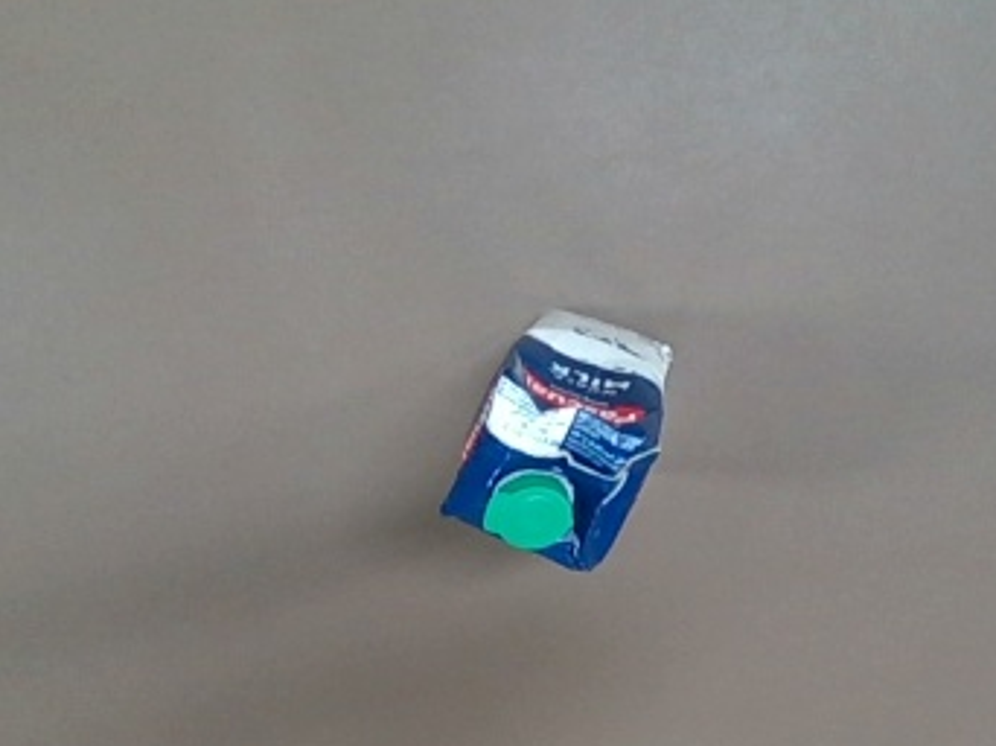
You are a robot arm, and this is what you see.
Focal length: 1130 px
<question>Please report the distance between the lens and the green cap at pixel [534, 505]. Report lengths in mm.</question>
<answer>449 millimeters</answer>
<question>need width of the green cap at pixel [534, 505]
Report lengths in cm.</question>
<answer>3.5 centimeters</answer>
